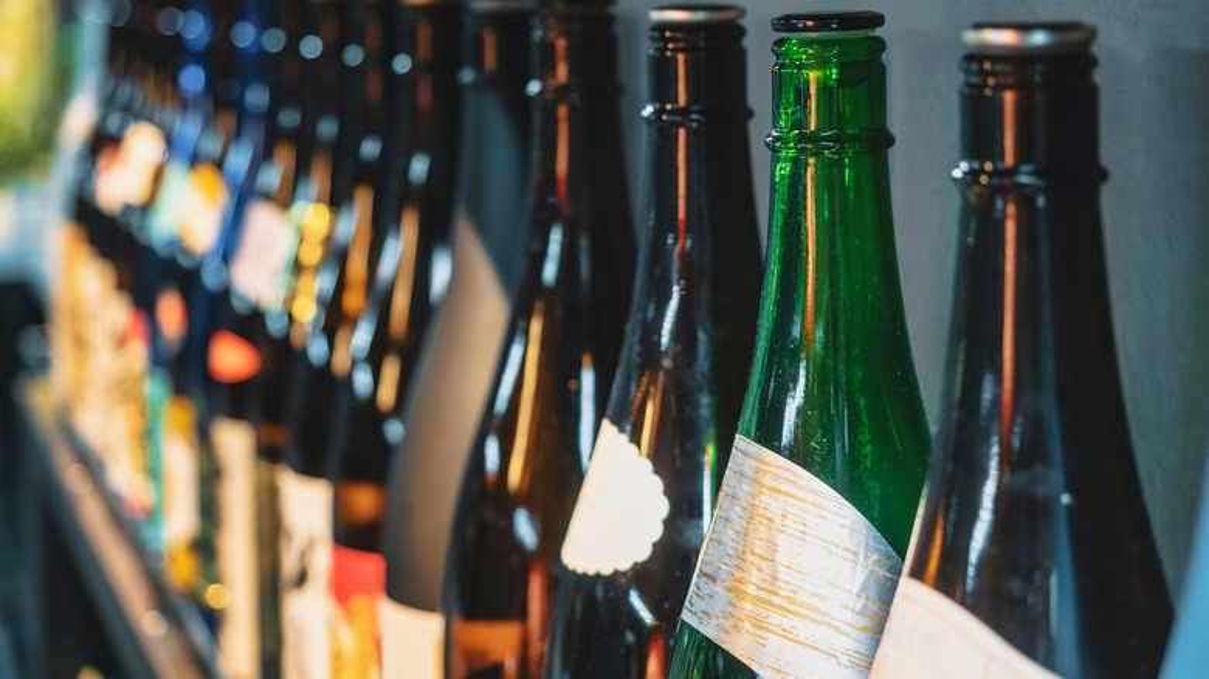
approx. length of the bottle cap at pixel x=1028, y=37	3 centimeters
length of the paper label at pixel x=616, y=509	5 centimeters
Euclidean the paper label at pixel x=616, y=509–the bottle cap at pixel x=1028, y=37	29 centimeters
